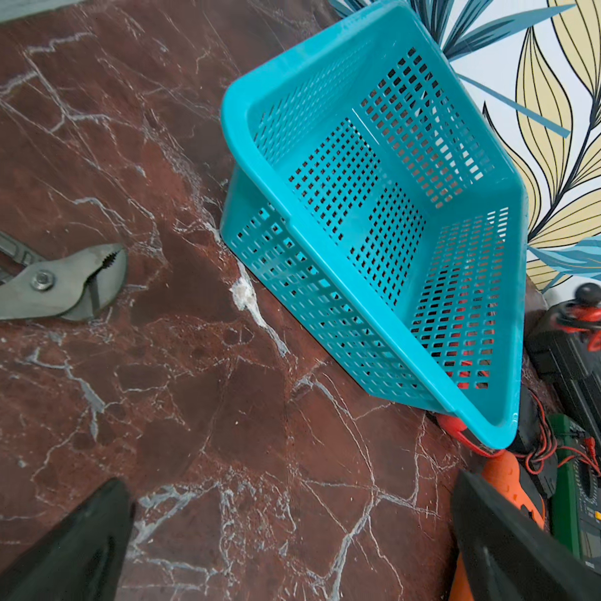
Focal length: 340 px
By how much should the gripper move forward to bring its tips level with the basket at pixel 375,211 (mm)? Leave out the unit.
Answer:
329
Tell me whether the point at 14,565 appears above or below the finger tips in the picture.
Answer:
below
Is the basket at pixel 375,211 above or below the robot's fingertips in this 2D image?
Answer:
above
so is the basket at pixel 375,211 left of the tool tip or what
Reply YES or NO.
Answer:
NO
